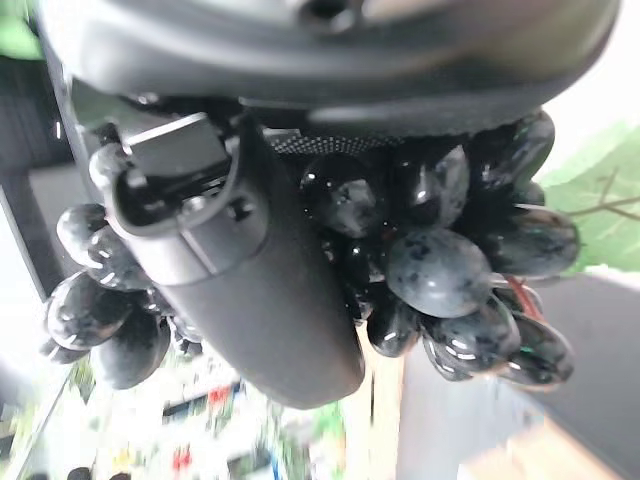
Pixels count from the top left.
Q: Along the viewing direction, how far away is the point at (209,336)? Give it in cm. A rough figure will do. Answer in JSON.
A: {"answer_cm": 7}
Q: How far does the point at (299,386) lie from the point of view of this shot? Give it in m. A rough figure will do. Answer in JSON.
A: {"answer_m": 0.09}
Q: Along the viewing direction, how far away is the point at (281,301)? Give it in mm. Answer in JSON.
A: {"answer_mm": 73}
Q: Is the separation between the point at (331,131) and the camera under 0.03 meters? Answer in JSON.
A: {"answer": false}
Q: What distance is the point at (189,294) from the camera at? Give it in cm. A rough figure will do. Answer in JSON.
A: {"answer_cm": 6}
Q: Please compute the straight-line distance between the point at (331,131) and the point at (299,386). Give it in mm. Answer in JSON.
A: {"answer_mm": 71}
